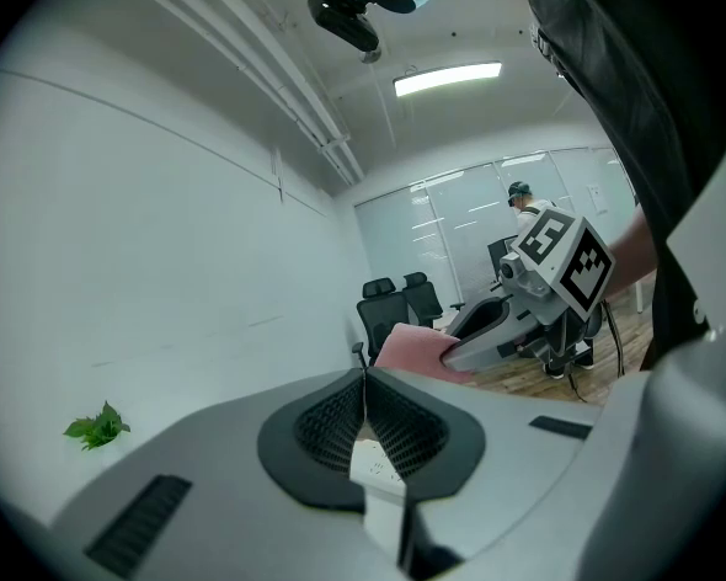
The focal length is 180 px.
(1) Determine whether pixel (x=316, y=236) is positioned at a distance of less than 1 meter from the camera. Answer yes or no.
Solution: no
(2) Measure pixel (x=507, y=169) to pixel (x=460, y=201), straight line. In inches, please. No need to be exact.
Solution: roughly 38 inches
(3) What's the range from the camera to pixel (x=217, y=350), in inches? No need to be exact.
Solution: roughly 27 inches
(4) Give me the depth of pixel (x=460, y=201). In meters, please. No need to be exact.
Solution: roughly 2.30 meters
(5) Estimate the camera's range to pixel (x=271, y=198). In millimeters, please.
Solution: roughly 1299 millimeters
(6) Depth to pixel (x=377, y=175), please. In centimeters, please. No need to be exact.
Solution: roughly 256 centimeters
